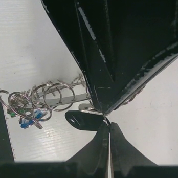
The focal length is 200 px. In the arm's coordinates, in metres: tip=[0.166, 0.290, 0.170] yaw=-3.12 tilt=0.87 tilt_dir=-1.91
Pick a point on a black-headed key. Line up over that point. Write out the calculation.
Black-headed key: at (80, 120)
Where the gripper would land: (70, 106)
Gap right in the image ≈ -0.015 m (as if seen from straight overhead; perspective puts the point's pixel right of the landing spot)
Gap up in the image ≈ 0.001 m
Image right, in the arm's axes = (cos(yaw), sin(yaw)) = (cos(-3.12), sin(-3.12)) = (-1.000, -0.022)
Image up, in the arm's axes = (-sin(yaw), cos(yaw)) = (0.022, -1.000)
Move = gap right × image right + gap up × image up = -0.015 × (-1.000, -0.022) + 0.001 × (0.022, -1.000) = (0.015, -0.001) m
Target = tip + move = (0.166, 0.290) + (0.015, -0.001) = (0.181, 0.289) m
Length of the move = √(0.015² + (-0.001)²) = 0.015 m
Lined up already (within 0.02 m)? 0.015 < 0.02, so yes
